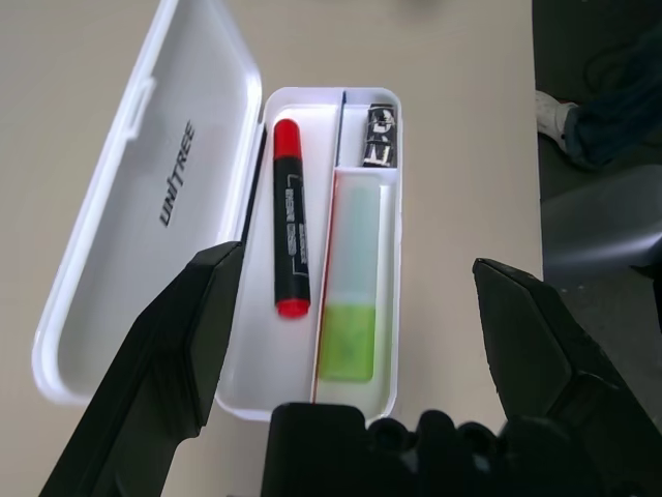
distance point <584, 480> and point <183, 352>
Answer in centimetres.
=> Close to 7 centimetres.
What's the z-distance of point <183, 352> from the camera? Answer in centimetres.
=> 8 centimetres from the camera.
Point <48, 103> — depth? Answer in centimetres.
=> I'd estimate 30 centimetres.
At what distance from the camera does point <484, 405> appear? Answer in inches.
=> Approximately 7 inches.
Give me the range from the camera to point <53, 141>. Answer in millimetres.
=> Depth: 279 millimetres.
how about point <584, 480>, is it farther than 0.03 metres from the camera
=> Yes
